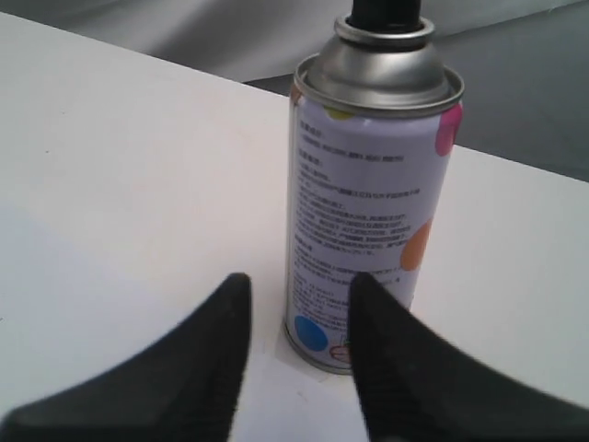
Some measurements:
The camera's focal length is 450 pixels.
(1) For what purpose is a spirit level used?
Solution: A spirit level is used to check whether a surface is horizontal or vertical.
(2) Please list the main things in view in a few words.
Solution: Metal can, white surface, dark gripper fingers
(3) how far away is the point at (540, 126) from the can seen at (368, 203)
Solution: 55.9 centimetres
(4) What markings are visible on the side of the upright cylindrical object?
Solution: It bears lines of small dark printed text and several coloured spots.
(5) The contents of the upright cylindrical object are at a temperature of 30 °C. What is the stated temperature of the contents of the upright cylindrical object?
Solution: The contents are stated to be at 30 °C.
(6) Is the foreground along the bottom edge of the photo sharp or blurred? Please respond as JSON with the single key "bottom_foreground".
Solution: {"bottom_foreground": "blurred"}
